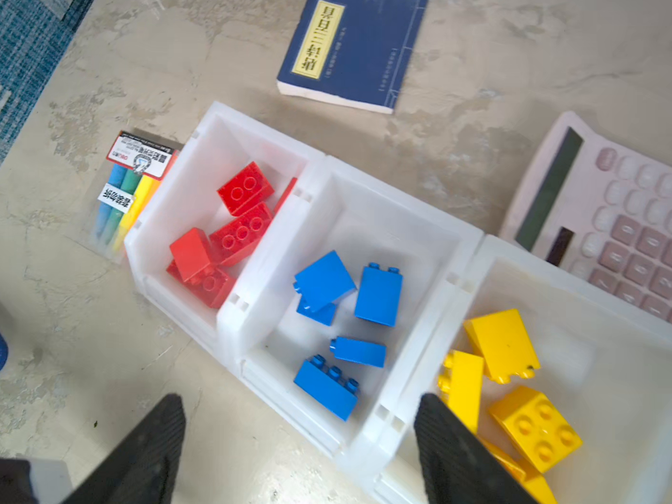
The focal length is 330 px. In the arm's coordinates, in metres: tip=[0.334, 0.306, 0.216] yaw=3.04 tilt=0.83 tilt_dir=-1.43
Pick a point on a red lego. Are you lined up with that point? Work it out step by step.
Red lego: pixel (249, 187)
Where the gripper would land if it went straight down: (355, 375)
Offset right in the picture ≈ -0.094 m
Offset up in the picture ≈ 0.165 m
Picture right, in the arm's axes = (cos(yaw), sin(yaw)) = (cos(3.04), sin(3.04)) = (-0.995, 0.101)
Picture up, in the arm's axes = (-sin(yaw), cos(yaw)) = (-0.101, -0.995)
Move = offset right · picture right + offset up · picture up = -0.094 · (-0.995, 0.101) + 0.165 · (-0.101, -0.995) = (0.077, -0.174) m
Goal = tip + move = (0.334, 0.306) + (0.077, -0.174) = (0.411, 0.132) m
Distance to move = √(0.077² + (-0.174)²) = 0.190 m
Lined up (within 0.02 m)? 0.190 ≥ 0.02, so no
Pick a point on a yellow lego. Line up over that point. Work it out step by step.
Yellow lego: pixel (498, 335)
Where the gripper would land if it went straight down: (355, 375)
Offset right in the picture ≈ 0.104 m
Offset up in the picture ≈ 0.026 m
Picture right, in the arm's axes = (cos(yaw), sin(yaw)) = (cos(3.04), sin(3.04)) = (-0.995, 0.101)
Picture up, in the arm's axes = (-sin(yaw), cos(yaw)) = (-0.101, -0.995)
Move = offset right · picture right + offset up · picture up = 0.104 · (-0.995, 0.101) + 0.026 · (-0.101, -0.995) = (-0.106, -0.015) m
Goal = tip + move = (0.334, 0.306) + (-0.106, -0.015) = (0.228, 0.291) m
Distance to move = √((-0.106)² + (-0.015)²) = 0.107 m
Lined up already (within 0.02 m)? 0.107 ≥ 0.02, so no
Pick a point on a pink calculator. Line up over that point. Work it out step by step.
Pink calculator: pixel (613, 216)
Where the gripper would land if it went straight down: (355, 375)
Offset right in the picture ≈ 0.198 m
Offset up in the picture ≈ 0.105 m
Picture right, in the arm's axes = (cos(yaw), sin(yaw)) = (cos(3.04), sin(3.04)) = (-0.995, 0.101)
Picture up, in the arm's axes = (-sin(yaw), cos(yaw)) = (-0.101, -0.995)
Move = offset right · picture right + offset up · picture up = 0.198 · (-0.995, 0.101) + 0.105 · (-0.101, -0.995) = (-0.208, -0.084) m
Goal = tip + move = (0.334, 0.306) + (-0.208, -0.084) = (0.126, 0.222) m
Distance to move = √((-0.208)² + (-0.084)²) = 0.224 m
Lined up already (within 0.02 m)? 0.224 ≥ 0.02, so no
